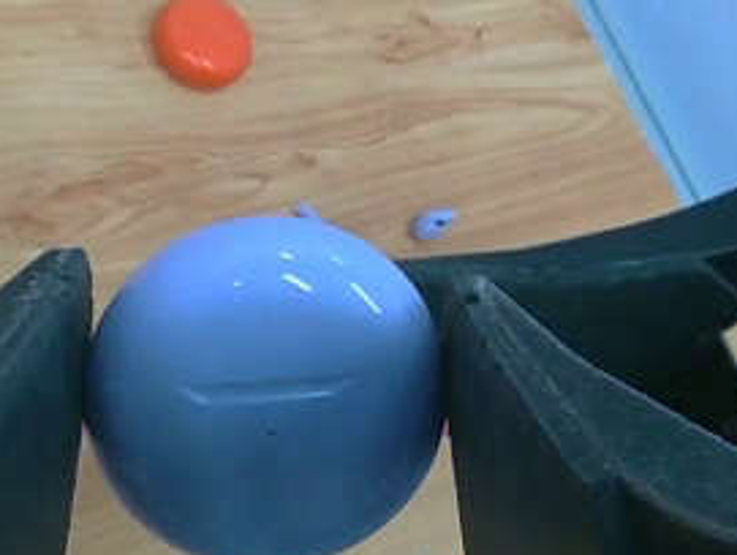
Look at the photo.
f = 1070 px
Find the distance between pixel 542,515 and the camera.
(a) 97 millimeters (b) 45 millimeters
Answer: (a) 97 millimeters
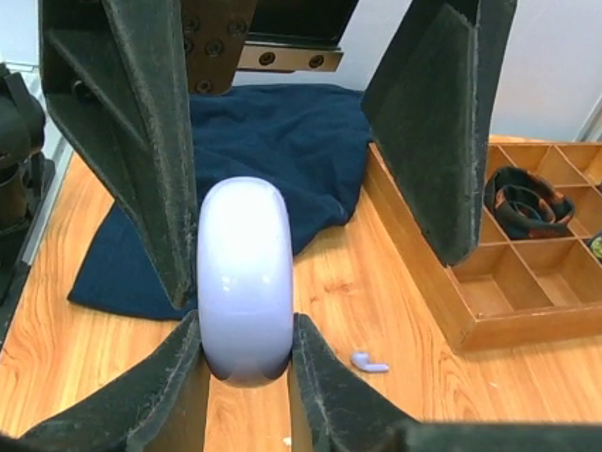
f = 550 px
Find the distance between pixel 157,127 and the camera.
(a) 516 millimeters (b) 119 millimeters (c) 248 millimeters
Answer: (b) 119 millimeters
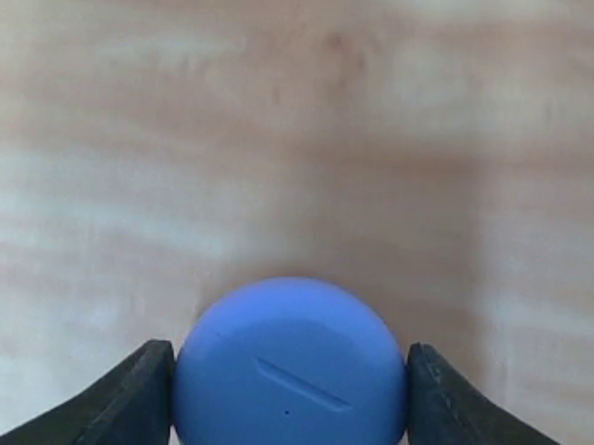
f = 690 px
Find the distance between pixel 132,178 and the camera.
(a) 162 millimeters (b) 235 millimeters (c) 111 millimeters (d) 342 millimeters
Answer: (a) 162 millimeters
